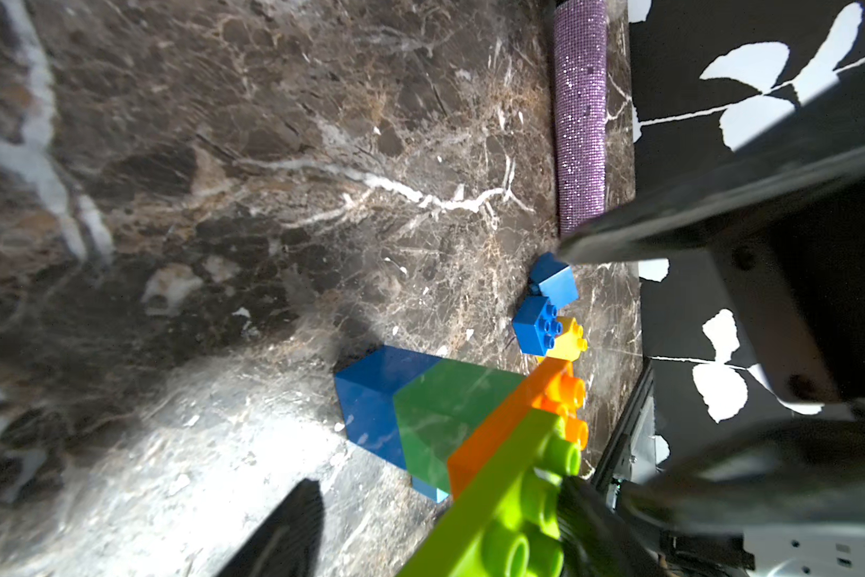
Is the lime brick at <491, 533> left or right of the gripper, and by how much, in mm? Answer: 12 millimeters right.
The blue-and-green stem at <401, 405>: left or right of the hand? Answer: Left.
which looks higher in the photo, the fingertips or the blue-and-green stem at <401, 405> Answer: The blue-and-green stem at <401, 405>.
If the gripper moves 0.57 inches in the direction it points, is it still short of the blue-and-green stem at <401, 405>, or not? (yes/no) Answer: Yes.
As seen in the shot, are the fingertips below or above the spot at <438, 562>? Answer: Above.
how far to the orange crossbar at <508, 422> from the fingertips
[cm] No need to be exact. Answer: Around 3 centimeters.
